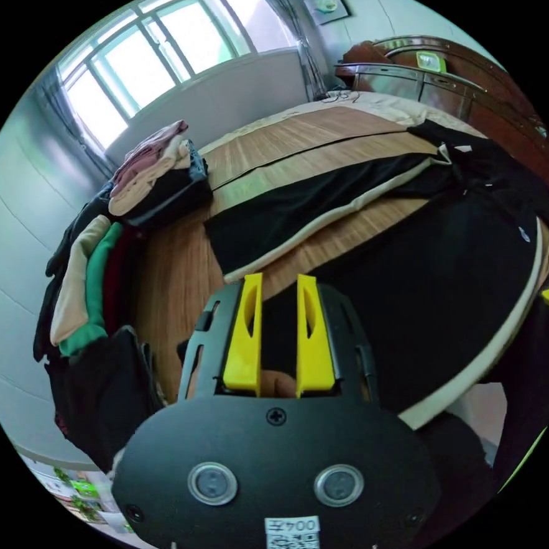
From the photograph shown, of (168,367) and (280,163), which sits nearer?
(168,367)

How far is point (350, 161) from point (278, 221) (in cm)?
36.7

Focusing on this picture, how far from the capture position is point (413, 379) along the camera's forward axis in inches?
7.34

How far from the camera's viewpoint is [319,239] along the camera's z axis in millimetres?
375

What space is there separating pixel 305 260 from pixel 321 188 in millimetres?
224

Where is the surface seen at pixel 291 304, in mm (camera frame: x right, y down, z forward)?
(30, 51, 295)

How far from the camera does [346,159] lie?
509 mm

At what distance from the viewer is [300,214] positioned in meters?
0.410

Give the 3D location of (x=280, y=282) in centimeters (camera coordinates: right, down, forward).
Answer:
(1.1, 1.6, 35.4)

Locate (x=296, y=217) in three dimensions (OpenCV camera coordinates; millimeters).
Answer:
(53, -136, 407)

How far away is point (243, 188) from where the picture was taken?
58.9 centimetres

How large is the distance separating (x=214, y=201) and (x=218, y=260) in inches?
12.11

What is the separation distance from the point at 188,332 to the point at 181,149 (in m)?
0.603

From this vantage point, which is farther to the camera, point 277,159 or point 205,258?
point 277,159

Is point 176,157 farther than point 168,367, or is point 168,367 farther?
point 176,157

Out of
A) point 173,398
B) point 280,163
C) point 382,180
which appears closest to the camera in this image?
point 173,398

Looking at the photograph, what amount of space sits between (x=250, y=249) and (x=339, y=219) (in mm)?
224

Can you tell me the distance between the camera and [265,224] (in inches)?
17.14

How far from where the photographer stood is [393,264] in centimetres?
28.5

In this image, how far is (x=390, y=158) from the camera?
428mm

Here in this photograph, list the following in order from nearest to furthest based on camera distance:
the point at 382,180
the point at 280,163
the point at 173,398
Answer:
the point at 173,398 → the point at 382,180 → the point at 280,163

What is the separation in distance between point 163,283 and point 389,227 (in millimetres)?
621

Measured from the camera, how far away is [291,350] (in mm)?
257
